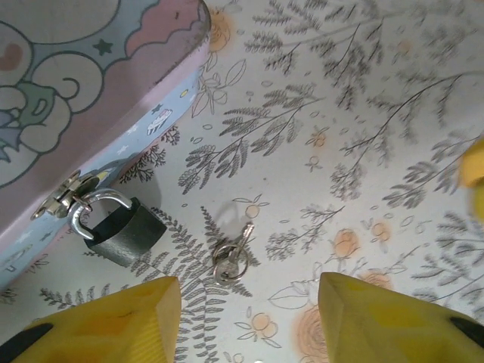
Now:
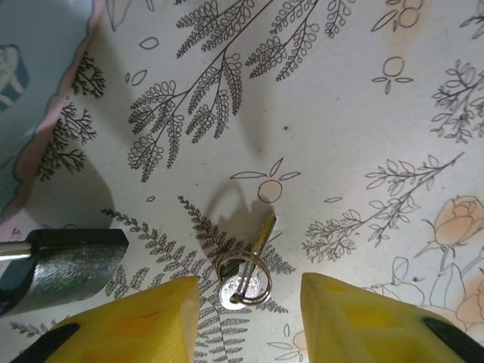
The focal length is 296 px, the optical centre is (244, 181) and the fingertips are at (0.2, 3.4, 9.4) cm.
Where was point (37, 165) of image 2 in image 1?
[123, 174]
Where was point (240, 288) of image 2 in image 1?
[227, 270]
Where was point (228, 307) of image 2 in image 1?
[215, 287]
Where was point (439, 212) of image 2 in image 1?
[335, 237]
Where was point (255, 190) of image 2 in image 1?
[244, 209]
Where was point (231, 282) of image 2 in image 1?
[223, 264]
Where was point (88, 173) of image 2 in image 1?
[152, 184]
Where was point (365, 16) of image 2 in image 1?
[303, 138]
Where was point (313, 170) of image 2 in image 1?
[275, 203]
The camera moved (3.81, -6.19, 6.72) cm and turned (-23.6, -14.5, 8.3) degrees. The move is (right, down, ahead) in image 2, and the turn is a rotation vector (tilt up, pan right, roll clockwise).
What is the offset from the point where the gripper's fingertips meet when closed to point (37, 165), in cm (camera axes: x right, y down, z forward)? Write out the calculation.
In image 1: (123, 174)
Lens distortion: small
Corrected for the turn = (123, 174) rotated by (23.6, 14.5, -8.3) degrees = (189, 62)
Shift in x = 189 − 37 = 152 px
Pixels from centre = 189 − 244 = -55 px
Depth = (focal length × move right − pixels from centre × move ahead) ÷ shift = (296 × 3.81 − (-55) × 6.72) ÷ 152 = (1127.76 − (-369.6)) ÷ 152 = 1497.36 ÷ 152 = 9.9 cm
Right of the camera = (x − centre x) × depth ÷ focal length = (37 − 244) × 9.9 ÷ 296 = -6.9 cm
Down from the camera = (y − centre y) × depth ÷ focal length = (165 − 181) × 9.9 ÷ 296 = -0.5 cm
From the fingertips = (right, down, depth) − fingertips = (-6.9, -0.5, 9.9) − (0.2, 3.4, 9.4) = (-7.1, -3.9, 0.5) cm
Between the fingers? no
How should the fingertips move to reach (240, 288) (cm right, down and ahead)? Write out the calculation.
In image 1: (227, 270)
Lens distortion: small
Corrected for the turn = (227, 270) rotated by (23.6, 14.5, -8.3) degrees = (307, 142)
Shift in y = 142 − 288 = -146 px
Pixels from centre = 142 − 181 = -39 px
Depth = (focal length × move down − pixels from centre × move ahead) ÷ shift = (296 × (-6.19) − (-39) × 6.72) ÷ (-146) = (-1832.24 − (-262.08)) ÷ (-146) = -1570.16 ÷ (-146) = 10.8 cm
Right of the camera = (x − centre x) × depth ÷ focal length = (240 − 244) × 10.8 ÷ 296 = -0.1 cm
Down from the camera = (y − centre y) × depth ÷ focal length = (288 − 181) × 10.8 ÷ 296 = 3.9 cm
From the fingertips = (right, down, depth) − fingertips = (-0.1, 3.9, 10.8) − (0.2, 3.4, 9.4) = (-0.3, 0.5, 1.4) cm
Between the fingers? maybe
